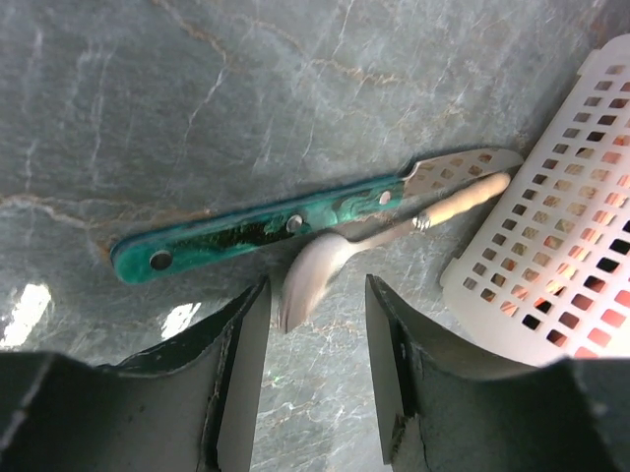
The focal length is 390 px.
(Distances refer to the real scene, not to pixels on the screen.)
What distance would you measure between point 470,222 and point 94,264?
0.206 m

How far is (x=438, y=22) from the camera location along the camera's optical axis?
0.470ft

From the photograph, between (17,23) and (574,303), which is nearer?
(17,23)

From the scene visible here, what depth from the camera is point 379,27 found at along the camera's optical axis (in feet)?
0.420

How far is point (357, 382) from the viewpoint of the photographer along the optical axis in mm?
249

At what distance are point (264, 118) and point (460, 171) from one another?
0.386 feet

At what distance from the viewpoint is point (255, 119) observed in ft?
0.380

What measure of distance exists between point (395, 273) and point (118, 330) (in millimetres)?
140

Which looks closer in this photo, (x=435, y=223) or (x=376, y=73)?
(x=376, y=73)

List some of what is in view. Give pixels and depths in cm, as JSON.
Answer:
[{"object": "spoon", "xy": [314, 281], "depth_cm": 15.3}, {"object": "teal-handled knife", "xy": [256, 228], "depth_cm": 13.0}, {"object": "white basket", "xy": [551, 236], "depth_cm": 20.2}]

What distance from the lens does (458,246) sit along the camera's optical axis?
246 millimetres

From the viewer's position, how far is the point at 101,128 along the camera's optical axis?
0.092 metres

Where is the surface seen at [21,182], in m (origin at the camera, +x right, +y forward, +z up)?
(-0.068, 0.086, 0.012)

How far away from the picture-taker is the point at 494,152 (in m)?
0.210

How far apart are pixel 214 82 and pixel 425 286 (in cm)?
18.5

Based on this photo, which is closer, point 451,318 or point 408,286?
point 408,286

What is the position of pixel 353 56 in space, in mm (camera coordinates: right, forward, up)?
(11, 127, 60)

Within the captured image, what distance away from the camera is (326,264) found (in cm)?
15.4
